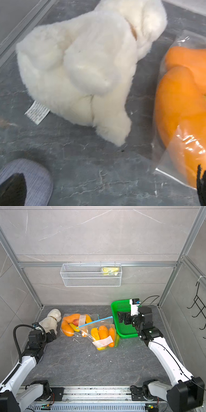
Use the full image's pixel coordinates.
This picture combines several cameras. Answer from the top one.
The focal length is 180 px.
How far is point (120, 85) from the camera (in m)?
0.237
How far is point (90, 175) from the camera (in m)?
0.228
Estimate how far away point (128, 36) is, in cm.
23.6
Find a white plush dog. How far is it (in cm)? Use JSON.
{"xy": [87, 68], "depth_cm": 15.7}
